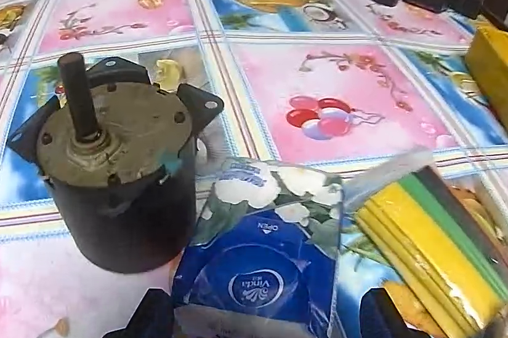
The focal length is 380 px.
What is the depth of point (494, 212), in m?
0.199
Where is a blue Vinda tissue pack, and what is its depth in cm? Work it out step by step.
Location: (255, 272)
Endpoints: (190, 243), (335, 267)
Span in the image = √((335 - 190)² + (267 - 243)²) = 147 px
Real span ≈ 5.1 cm
Depth = focal length · real span / span in the image = 380 · 5.1 / 147 = 13.2 cm
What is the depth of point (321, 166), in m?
0.198
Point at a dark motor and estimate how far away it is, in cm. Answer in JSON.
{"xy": [116, 156], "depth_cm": 11.2}
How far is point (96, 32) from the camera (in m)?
0.260
